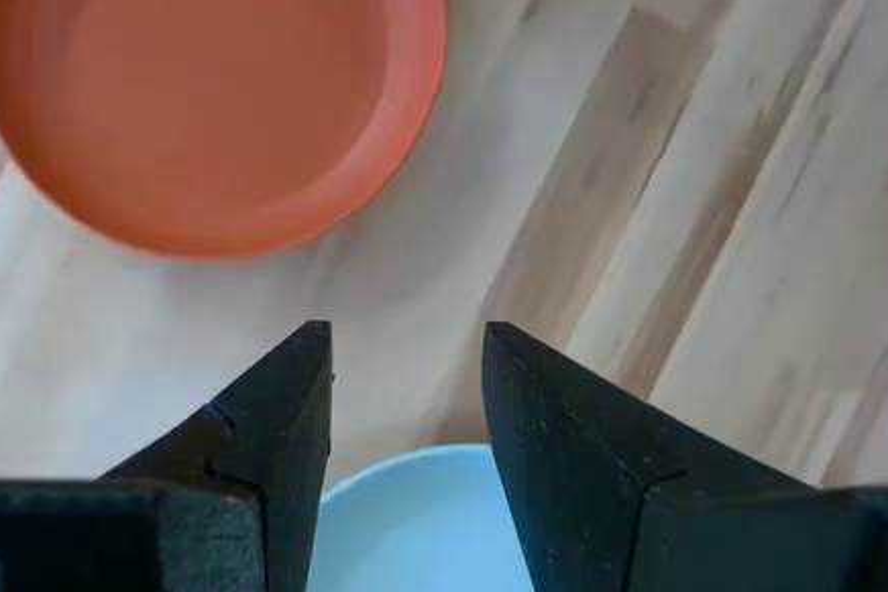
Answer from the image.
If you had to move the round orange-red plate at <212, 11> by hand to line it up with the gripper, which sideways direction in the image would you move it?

right

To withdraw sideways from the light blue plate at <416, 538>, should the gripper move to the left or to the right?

left

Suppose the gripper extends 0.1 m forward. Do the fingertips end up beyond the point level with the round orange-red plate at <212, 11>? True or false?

false

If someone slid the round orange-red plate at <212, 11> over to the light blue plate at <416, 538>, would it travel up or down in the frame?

down

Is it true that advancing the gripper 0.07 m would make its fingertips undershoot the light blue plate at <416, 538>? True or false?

true

